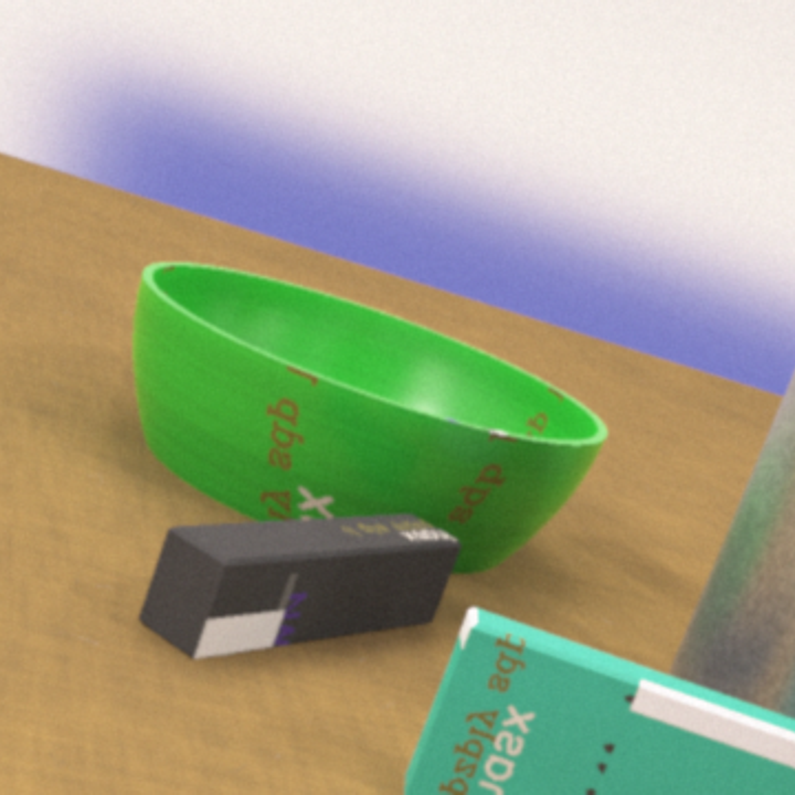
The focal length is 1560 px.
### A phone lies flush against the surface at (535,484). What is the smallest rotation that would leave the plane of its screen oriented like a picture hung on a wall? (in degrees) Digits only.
11

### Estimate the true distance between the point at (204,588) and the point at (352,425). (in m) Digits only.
0.075

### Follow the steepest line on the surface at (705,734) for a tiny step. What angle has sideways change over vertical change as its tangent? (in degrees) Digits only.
0

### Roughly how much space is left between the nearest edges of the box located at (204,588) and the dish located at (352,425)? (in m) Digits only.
0.011

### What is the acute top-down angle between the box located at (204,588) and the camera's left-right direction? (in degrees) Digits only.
53

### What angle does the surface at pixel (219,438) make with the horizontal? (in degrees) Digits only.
69

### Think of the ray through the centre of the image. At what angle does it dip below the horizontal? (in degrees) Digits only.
11

